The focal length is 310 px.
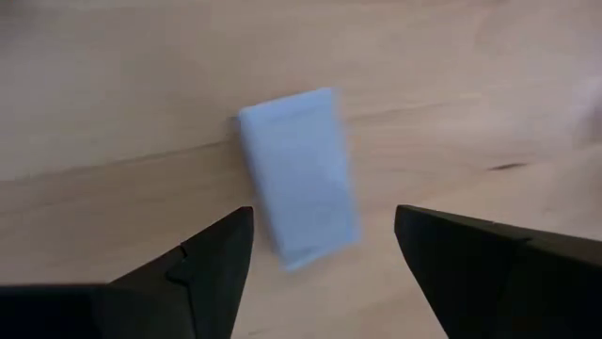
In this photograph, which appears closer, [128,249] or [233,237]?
[233,237]

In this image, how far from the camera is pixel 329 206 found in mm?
119

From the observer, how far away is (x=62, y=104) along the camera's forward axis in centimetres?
9.6

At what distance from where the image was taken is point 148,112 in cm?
10.5

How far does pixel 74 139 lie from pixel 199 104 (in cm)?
4.1

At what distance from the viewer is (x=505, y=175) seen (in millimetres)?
178

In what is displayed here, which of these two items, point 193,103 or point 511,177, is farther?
point 511,177

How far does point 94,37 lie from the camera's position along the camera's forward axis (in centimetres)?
9.6

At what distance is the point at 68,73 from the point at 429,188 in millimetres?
158

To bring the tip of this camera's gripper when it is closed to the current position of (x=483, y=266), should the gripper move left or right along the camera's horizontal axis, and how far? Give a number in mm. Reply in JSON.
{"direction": "right", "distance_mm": 29}

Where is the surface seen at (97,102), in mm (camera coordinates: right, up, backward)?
(-66, 22, -99)

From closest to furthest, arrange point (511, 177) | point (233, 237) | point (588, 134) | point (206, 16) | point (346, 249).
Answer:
point (233, 237)
point (206, 16)
point (346, 249)
point (511, 177)
point (588, 134)

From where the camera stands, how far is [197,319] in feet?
0.202

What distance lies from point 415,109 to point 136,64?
119mm

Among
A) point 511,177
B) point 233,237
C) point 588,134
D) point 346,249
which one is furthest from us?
point 588,134

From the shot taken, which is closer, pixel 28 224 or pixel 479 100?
pixel 28 224

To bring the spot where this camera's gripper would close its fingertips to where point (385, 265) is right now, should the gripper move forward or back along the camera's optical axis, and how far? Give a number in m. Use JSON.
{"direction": "forward", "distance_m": 0.045}

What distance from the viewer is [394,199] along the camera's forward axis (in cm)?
15.0

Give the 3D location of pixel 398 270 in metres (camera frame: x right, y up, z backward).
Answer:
(0.051, -0.052, -0.158)

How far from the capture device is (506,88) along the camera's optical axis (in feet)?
0.552

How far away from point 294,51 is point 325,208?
0.063 meters

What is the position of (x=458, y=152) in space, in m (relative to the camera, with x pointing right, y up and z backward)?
(0.084, 0.009, -0.162)

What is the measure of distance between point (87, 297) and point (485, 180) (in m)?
0.189

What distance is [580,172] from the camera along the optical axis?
0.678ft

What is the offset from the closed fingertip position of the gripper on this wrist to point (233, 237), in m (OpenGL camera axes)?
(-0.028, 0.000, 0.026)

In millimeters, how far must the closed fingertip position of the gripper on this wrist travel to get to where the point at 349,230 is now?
19
